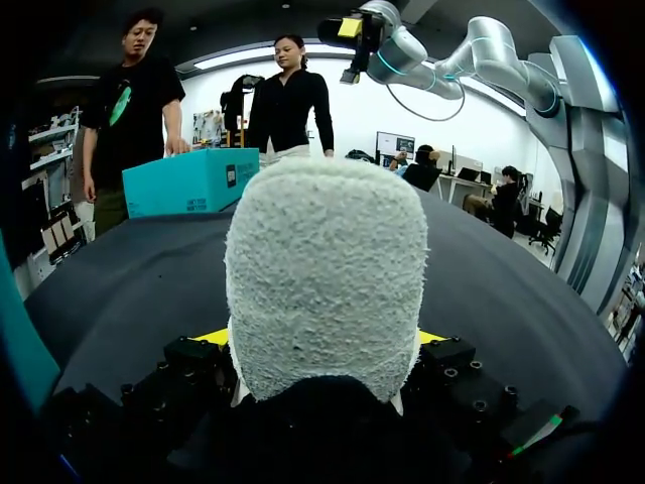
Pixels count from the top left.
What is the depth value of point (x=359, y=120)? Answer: Its depth is about 105.8 in.
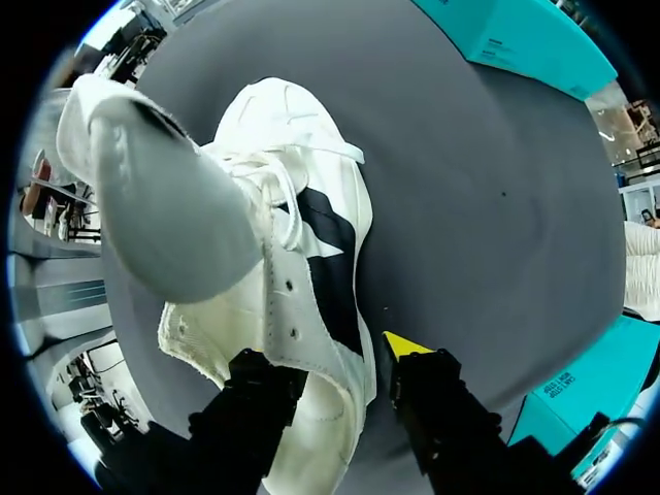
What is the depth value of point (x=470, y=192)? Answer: Its depth is about 6.2 in.
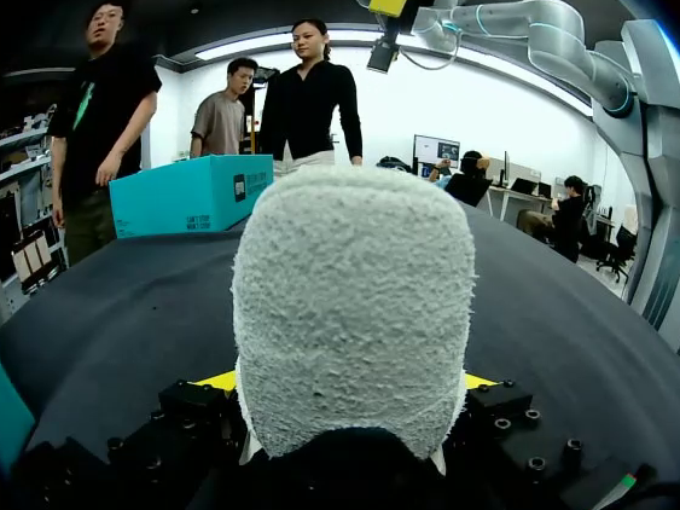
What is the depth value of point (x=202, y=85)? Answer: Its depth is about 104.0 in.
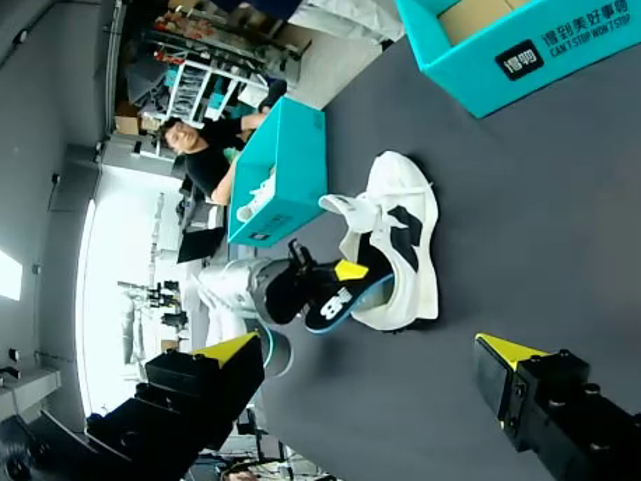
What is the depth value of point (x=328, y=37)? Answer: Its depth is about 106.8 in.
